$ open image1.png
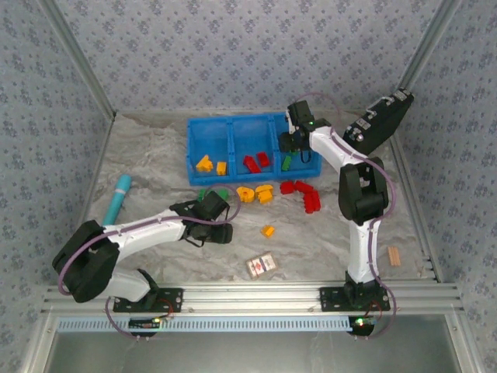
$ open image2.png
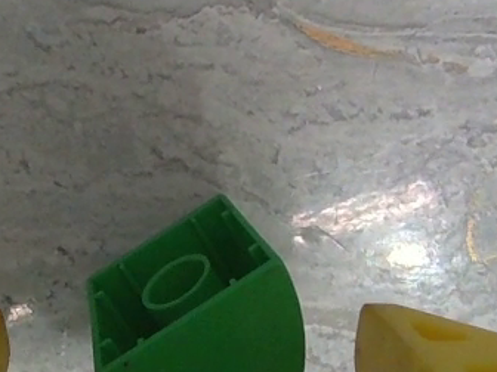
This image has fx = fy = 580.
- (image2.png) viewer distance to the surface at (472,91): 12.5 cm
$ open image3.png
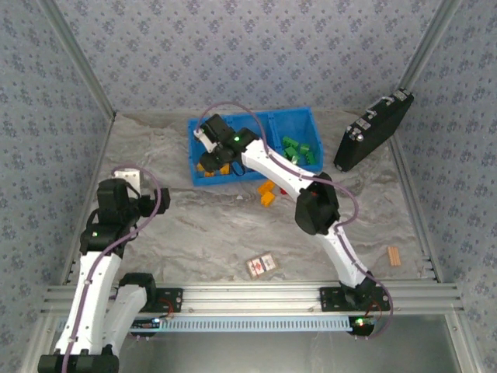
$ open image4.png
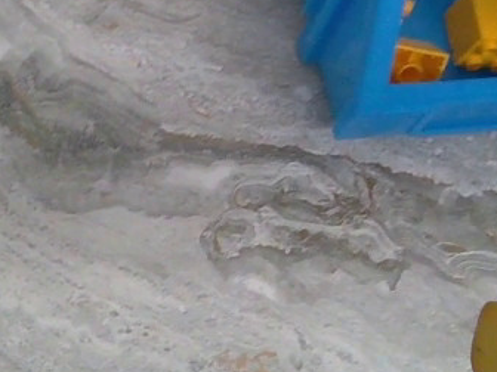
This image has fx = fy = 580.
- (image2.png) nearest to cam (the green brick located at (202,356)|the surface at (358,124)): the green brick located at (202,356)
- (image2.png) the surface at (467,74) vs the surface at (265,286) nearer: the surface at (265,286)
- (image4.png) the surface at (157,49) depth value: 33.3 cm
